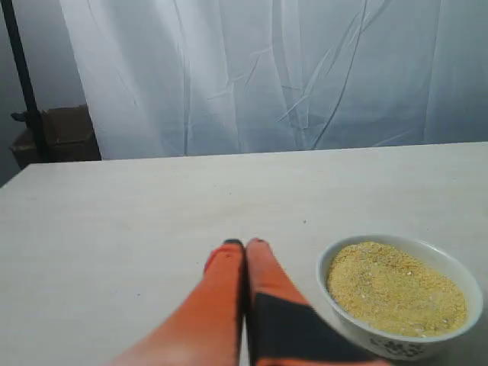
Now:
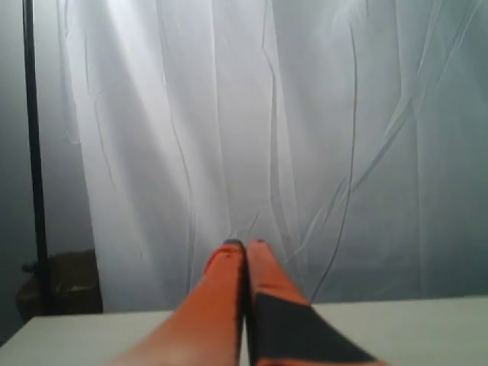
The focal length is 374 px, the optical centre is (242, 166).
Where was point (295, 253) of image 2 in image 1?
[296, 103]
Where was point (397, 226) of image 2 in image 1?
[408, 72]
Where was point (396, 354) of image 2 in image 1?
[394, 187]
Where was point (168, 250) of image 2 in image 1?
[163, 100]
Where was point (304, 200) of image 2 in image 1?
[309, 44]
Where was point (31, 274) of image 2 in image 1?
[24, 125]
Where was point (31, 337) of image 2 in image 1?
[29, 178]
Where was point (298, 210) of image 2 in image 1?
[302, 56]
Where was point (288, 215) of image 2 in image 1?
[291, 61]
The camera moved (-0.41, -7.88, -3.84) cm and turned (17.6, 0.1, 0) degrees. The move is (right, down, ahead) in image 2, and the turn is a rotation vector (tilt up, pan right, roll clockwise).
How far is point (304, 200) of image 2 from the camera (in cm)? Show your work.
Same point in image 1: (309, 44)
Lens distortion: small
Without the rotation = (309, 44) rotated by (-17.6, -0.1, 0) degrees = (305, 163)
Disparity in y = 163 − 200 = -37 px
Pixels from centre = 163 − 166 = -3 px
Depth = (focal length × move down − pixels from centre × move ahead) / disparity = (374 × (-7.88) − (-3) × (-3.84)) / (-37) = (-2947.12 − 11.52) / (-37) = -2958.64 / (-37) = 80.0 cm
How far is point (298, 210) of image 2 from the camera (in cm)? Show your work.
Same point in image 1: (302, 56)
Lens distortion: small
Without the rotation = (302, 56) rotated by (-17.6, -0.1, 0) degrees = (299, 174)
Disparity in y = 174 − 210 = -36 px
Pixels from centre = 174 − 166 = 8 px
Depth = (focal length × move down − pixels from centre × move ahead) / disparity = (374 × (-7.88) − 8 × (-3.84)) / (-36) = (-2947.12 − (-30.72)) / (-36) = -2916.4 / (-36) = 81.0 cm
